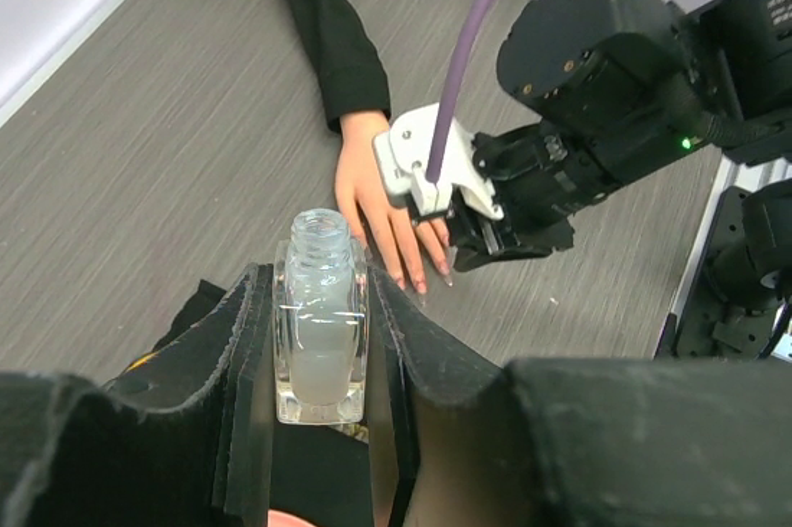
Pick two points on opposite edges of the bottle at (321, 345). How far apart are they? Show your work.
Real span: about 5.0 cm
Opposite edges: (321, 209), (321, 424)
Apparent span = 424 - 209 = 215 px
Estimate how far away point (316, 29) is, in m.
0.620
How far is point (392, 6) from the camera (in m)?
0.692
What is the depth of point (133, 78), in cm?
65.4
